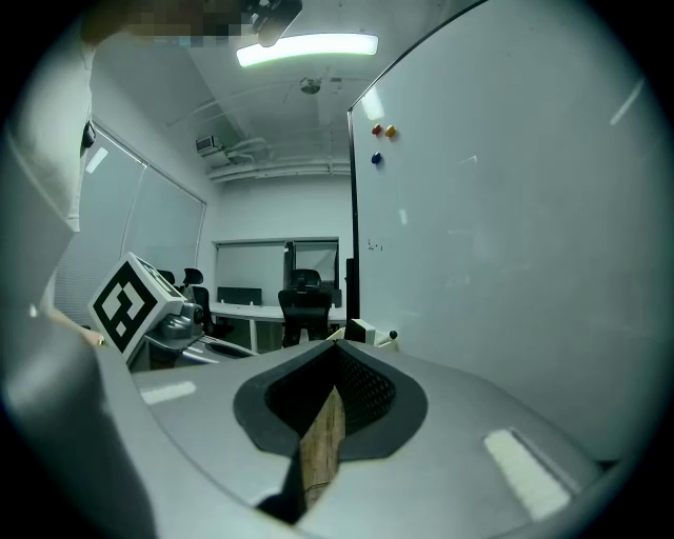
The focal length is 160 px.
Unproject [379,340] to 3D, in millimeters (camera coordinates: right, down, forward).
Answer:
(81, 142, 281)

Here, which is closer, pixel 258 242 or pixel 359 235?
pixel 359 235

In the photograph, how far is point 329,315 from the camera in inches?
66.00

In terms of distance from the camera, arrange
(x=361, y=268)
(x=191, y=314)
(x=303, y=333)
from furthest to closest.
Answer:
(x=303, y=333) > (x=361, y=268) > (x=191, y=314)

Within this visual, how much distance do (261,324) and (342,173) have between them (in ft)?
8.376

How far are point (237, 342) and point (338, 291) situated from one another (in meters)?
1.660

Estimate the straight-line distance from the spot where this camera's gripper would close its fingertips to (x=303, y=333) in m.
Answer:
1.521

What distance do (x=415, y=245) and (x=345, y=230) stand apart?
85.33 inches

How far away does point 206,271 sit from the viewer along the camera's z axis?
7.153ft

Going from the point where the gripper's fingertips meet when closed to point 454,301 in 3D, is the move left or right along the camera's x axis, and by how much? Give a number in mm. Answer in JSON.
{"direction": "right", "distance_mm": 172}

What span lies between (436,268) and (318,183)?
2.606 m

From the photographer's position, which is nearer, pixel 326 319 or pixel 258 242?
pixel 326 319

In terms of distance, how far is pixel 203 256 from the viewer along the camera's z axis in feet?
6.973

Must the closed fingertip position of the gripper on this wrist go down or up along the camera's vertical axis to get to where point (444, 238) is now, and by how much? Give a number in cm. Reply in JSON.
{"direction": "up", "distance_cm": 9.4}

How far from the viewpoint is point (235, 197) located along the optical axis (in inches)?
94.40

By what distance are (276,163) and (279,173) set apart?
152 millimetres

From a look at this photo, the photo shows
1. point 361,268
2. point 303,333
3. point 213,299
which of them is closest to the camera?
point 361,268

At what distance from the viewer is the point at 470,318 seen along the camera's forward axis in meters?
0.171

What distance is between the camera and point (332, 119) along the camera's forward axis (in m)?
1.867

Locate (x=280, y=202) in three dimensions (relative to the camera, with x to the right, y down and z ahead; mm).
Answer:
(-909, -1017, 2383)

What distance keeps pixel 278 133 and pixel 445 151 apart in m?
2.855

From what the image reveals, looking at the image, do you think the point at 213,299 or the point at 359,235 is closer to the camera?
the point at 359,235

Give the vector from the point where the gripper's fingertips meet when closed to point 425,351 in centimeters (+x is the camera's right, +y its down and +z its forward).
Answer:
(15.0, 8.5, 11.4)

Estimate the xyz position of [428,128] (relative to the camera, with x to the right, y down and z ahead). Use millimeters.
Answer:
(170, -256, 218)

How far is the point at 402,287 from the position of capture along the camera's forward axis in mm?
274

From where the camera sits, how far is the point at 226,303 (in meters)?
2.069

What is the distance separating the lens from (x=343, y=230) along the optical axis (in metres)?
2.362
